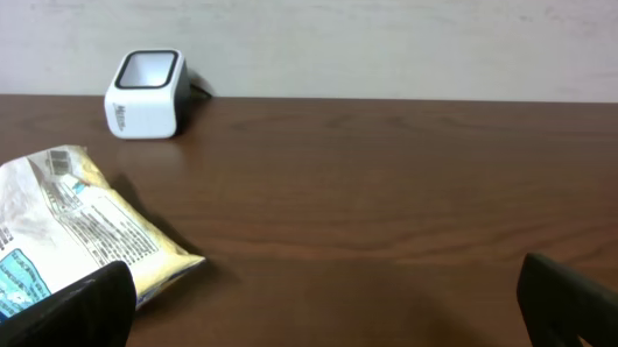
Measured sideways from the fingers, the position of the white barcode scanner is 8in left.
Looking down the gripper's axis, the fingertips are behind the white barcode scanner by 15in.
